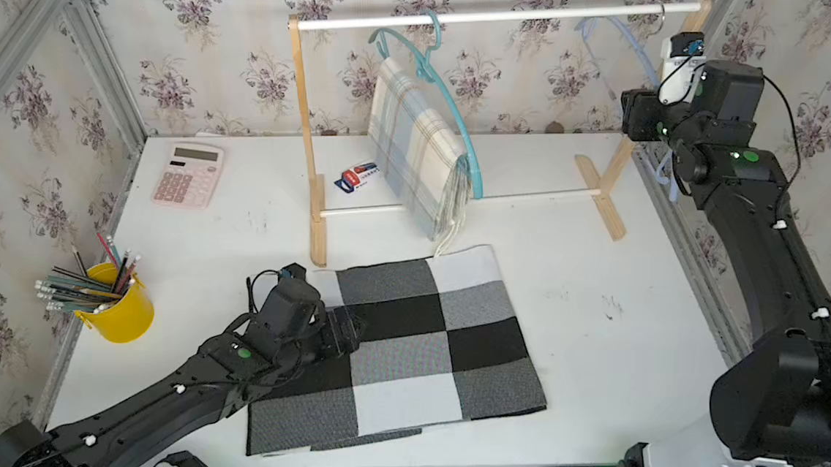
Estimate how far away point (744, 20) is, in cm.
97.2
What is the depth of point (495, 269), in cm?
99.7
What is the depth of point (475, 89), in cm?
119.1
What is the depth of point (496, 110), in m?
1.230
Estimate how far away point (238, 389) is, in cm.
58.3
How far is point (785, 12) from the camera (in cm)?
87.0
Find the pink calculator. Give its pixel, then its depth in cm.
(189, 177), 113.1 cm
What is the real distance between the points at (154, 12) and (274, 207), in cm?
44.7
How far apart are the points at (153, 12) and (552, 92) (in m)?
0.858
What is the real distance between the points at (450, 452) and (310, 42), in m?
0.800
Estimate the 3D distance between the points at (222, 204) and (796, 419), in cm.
96.5
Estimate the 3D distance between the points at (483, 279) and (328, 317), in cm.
34.7
